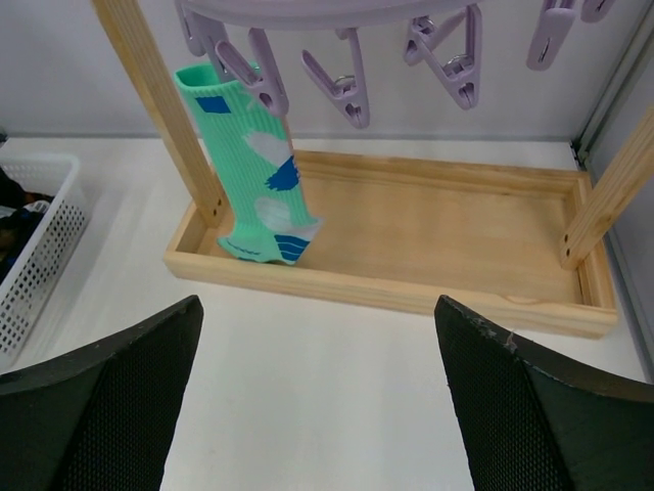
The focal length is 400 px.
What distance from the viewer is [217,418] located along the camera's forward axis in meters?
0.468

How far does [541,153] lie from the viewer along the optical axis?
0.676 meters

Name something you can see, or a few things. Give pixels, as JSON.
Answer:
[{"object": "hanger", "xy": [317, 12]}]

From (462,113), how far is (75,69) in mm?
698

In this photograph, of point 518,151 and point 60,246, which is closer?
point 60,246

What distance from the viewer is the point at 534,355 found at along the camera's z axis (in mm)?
92

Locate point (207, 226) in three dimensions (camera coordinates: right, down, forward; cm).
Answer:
(-18.7, -3.5, 63.0)

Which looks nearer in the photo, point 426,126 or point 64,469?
point 64,469

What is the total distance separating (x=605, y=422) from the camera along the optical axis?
0.200 ft

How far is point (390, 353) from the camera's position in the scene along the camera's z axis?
1.622ft

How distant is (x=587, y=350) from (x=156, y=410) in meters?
0.518

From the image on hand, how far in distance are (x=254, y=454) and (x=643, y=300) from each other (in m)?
0.525

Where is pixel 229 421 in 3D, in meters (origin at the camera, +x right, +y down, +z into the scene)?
(-0.114, 0.201, 0.464)

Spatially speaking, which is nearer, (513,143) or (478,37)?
(478,37)

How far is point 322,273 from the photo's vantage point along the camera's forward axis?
51.1 cm

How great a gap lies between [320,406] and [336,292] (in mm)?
140

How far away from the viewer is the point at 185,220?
586mm

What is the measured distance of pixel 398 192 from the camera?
63.9 centimetres
